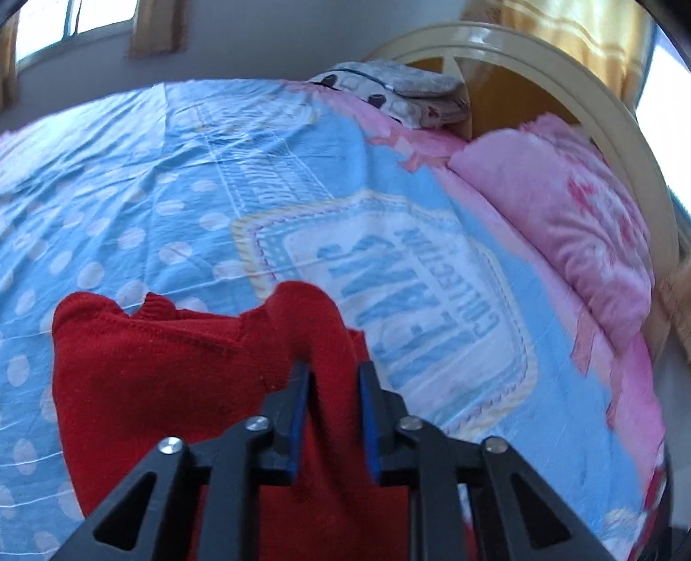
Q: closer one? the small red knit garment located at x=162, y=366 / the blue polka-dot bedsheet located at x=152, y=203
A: small red knit garment
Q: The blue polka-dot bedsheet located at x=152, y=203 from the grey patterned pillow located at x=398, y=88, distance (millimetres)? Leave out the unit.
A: 865
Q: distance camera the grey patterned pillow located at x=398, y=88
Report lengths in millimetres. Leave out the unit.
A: 786
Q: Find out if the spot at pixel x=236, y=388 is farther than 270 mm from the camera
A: no
